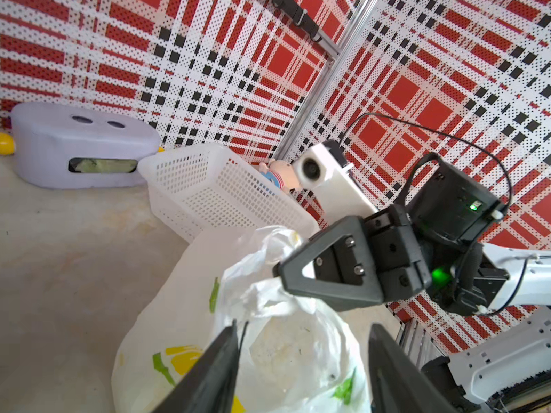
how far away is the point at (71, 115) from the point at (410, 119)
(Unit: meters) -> ~0.795 m
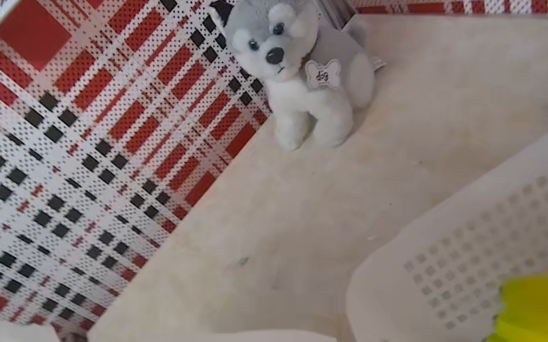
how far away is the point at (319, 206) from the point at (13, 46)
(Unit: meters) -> ~0.464 m
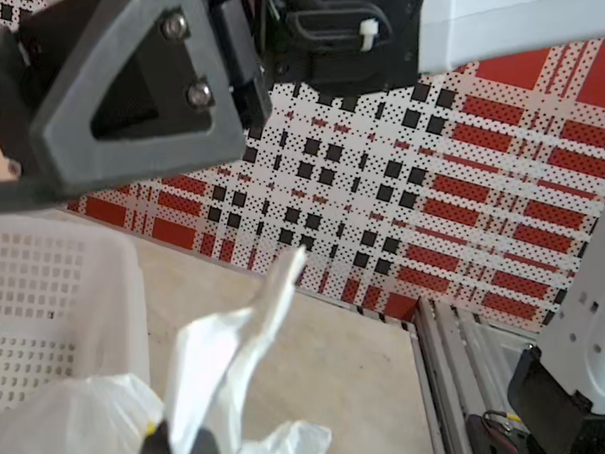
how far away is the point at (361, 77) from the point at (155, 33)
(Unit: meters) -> ~0.131 m
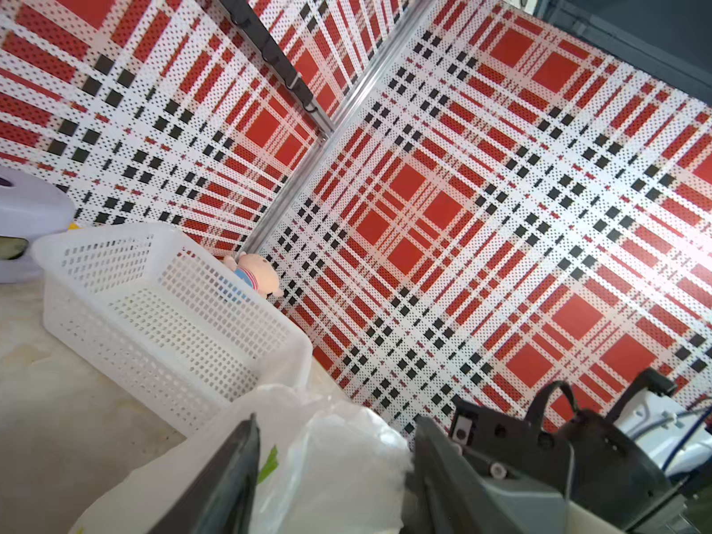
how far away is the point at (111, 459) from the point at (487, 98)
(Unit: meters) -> ~0.931 m
